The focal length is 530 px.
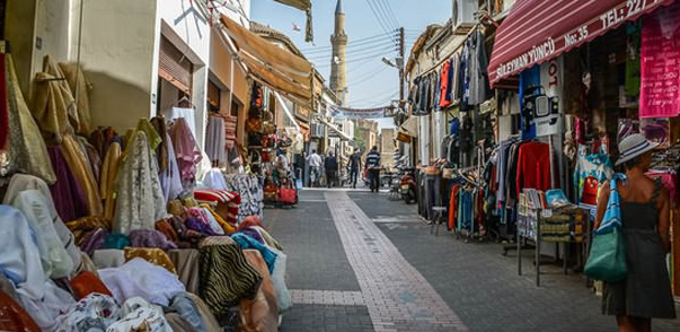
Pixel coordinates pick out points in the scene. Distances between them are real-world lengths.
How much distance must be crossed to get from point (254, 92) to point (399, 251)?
801 centimetres

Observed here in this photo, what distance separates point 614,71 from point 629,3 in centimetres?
295

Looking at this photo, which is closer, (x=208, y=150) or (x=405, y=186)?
(x=208, y=150)

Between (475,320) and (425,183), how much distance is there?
25.1 feet

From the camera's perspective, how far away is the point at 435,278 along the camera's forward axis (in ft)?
22.2

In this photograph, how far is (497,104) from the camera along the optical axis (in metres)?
9.91

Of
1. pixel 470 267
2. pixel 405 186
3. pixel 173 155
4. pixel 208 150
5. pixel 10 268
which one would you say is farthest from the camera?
pixel 405 186

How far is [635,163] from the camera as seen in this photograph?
3980 millimetres

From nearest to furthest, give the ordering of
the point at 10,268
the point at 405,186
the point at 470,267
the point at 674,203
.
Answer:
the point at 10,268 < the point at 674,203 < the point at 470,267 < the point at 405,186

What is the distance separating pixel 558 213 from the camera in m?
6.39

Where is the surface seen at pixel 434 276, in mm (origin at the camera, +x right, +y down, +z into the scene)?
(1237, 1435, 6910)

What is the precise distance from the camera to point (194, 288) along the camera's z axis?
4.10 m

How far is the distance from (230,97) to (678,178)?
934 centimetres

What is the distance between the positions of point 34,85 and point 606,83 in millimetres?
6498

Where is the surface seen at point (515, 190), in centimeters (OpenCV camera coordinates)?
(263, 36, 793)

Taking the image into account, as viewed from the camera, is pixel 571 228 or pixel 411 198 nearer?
pixel 571 228

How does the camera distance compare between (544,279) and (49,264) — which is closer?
(49,264)

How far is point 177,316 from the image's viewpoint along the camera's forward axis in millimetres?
3365

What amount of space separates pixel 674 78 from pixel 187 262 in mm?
4367

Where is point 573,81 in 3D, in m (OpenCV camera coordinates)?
(3.07, -1.10, 6.96)

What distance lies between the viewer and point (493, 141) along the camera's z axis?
10.8 metres

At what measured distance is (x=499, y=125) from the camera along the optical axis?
9.98m

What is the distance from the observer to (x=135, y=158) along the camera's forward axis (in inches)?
207
